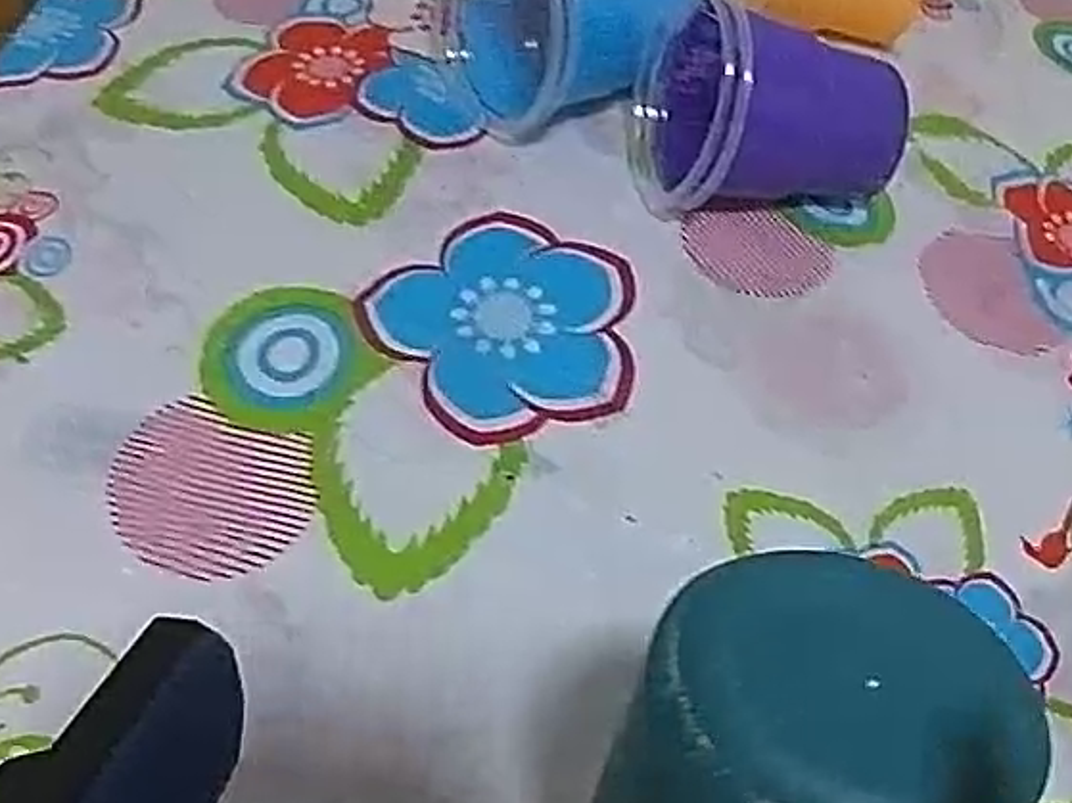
Quick one: depth of the purple cup near (752,110)? [millimeters] Answer: 369
How far should the jaws open to grab the purple cup near (752,110)? [millimeters] Answer: 63
Give the true size of the purple cup near (752,110) along its longest axis. [millimeters] Answer: 99
How far is the blue cup near (560,23) from me, looking through this camera? [millimeters] Answer: 383
